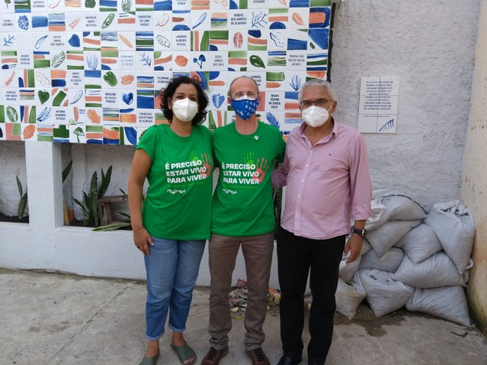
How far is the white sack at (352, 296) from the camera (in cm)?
325.2
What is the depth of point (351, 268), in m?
3.314
